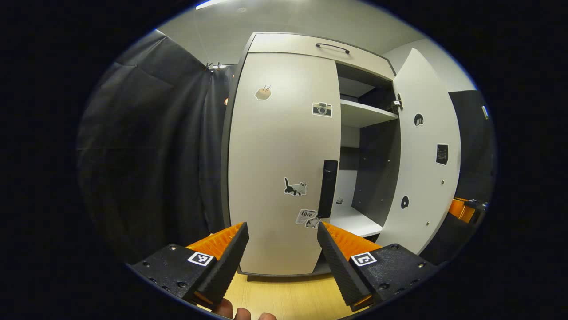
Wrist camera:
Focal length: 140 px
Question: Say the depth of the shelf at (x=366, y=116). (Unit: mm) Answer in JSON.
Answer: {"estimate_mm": 415}

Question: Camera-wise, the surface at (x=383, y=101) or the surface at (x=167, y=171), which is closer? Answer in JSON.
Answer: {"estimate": "surface at (x=383, y=101)"}

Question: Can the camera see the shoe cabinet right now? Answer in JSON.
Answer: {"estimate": true}

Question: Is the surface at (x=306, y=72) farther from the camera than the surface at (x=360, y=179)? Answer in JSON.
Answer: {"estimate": false}

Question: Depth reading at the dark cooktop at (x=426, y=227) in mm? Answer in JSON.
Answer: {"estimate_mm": null}

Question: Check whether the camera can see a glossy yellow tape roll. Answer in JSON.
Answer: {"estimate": false}

